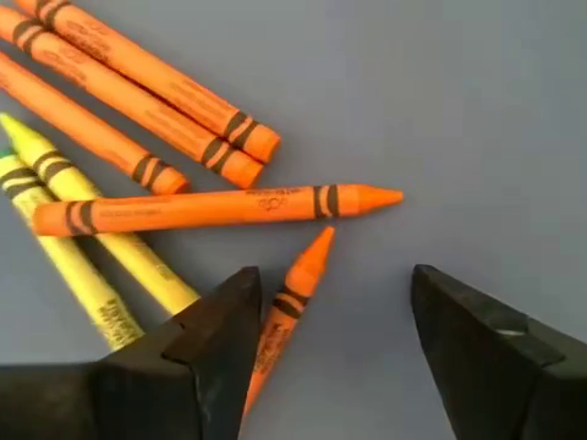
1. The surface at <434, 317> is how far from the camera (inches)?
I'd estimate 3.5 inches.
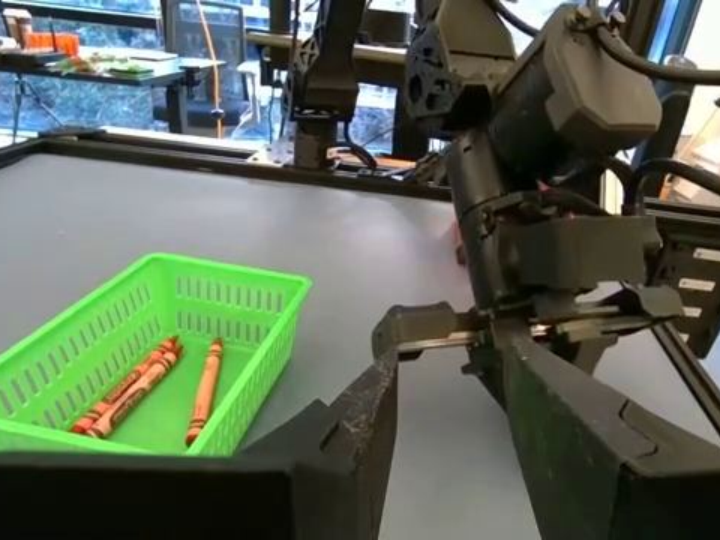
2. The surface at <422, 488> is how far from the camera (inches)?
I'd estimate 9.7 inches.
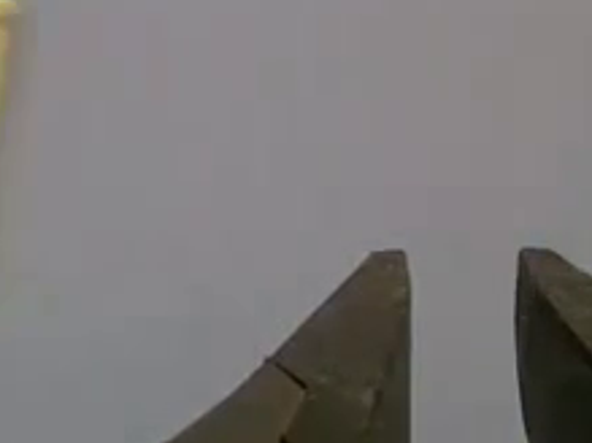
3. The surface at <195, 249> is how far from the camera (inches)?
I'd estimate 7.2 inches.
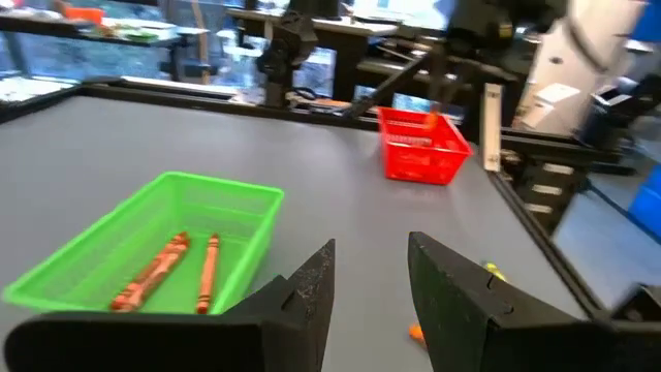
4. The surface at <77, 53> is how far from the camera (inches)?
I'd estimate 120.0 inches.
